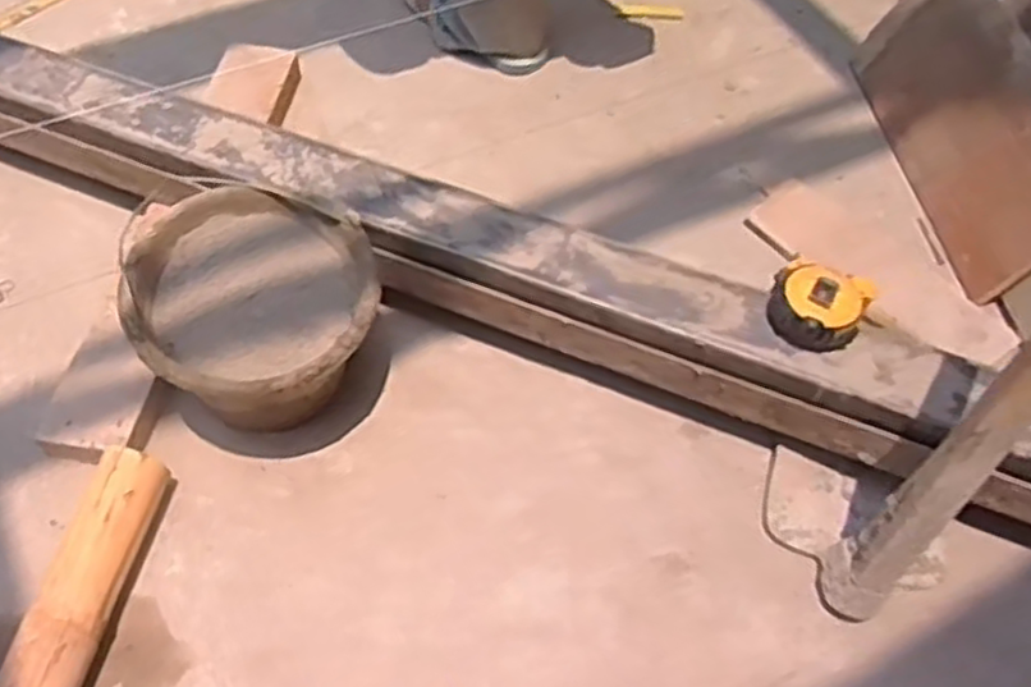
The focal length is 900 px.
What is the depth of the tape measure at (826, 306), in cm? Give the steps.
Edges: (772, 283), (868, 317)
True span ≈ 9.5 cm
Span in the image = √((868 − 772)² + (317 − 283)²) = 102 px
Depth = focal length × true span ÷ span in the image = 900 × 9.5 ÷ 102 = 83.8 cm
